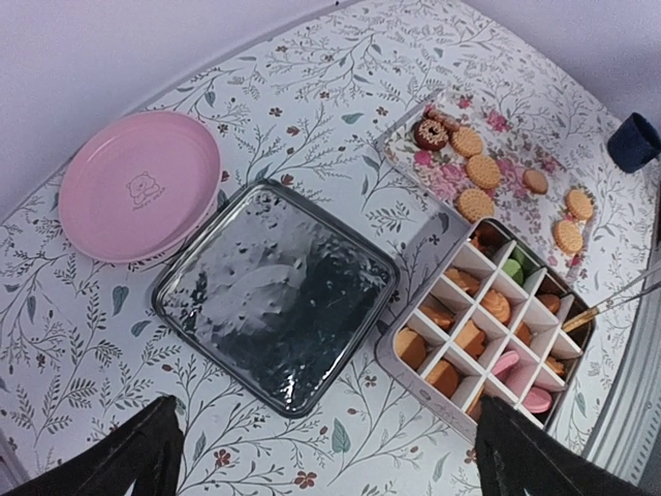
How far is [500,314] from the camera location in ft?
0.982

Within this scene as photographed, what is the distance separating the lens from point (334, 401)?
29.6 cm

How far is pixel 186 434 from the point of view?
0.267 metres

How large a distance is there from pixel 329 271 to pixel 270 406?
14.1 centimetres

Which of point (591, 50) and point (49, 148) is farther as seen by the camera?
point (591, 50)

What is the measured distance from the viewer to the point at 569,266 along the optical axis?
38.1cm

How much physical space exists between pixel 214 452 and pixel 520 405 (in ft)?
0.901

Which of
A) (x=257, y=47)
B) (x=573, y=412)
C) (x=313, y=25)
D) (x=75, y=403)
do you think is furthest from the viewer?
(x=313, y=25)

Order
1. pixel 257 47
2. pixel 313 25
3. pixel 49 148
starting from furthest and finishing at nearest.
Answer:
pixel 313 25
pixel 257 47
pixel 49 148

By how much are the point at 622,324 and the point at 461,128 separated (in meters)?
0.357

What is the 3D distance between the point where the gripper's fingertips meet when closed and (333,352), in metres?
0.223

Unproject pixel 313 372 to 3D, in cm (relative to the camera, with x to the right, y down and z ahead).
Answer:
(-1.3, 11.6, 30.2)

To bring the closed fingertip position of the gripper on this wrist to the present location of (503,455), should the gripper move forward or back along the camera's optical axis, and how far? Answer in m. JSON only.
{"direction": "back", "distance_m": 0.019}

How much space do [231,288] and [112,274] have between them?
0.436 feet

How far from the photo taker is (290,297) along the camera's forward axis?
329 millimetres

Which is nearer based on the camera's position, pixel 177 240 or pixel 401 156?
pixel 177 240

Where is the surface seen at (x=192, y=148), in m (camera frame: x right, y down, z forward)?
(-0.157, -0.111, 0.380)

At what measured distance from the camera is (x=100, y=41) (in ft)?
1.012

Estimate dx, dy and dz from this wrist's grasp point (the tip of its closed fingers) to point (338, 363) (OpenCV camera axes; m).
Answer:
(0.009, 0.057, 0.214)

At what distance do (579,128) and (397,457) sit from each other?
620 millimetres

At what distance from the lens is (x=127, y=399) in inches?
10.66

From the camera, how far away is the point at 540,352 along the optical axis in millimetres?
289

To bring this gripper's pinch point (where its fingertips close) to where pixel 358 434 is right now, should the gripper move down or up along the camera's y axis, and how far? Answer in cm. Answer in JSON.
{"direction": "down", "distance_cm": 12.0}

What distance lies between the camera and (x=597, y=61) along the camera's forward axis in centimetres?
54.0

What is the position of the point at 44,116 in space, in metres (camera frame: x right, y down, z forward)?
(-0.338, -0.152, 0.309)

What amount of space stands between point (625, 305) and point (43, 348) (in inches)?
28.56

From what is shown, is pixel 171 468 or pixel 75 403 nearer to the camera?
pixel 171 468
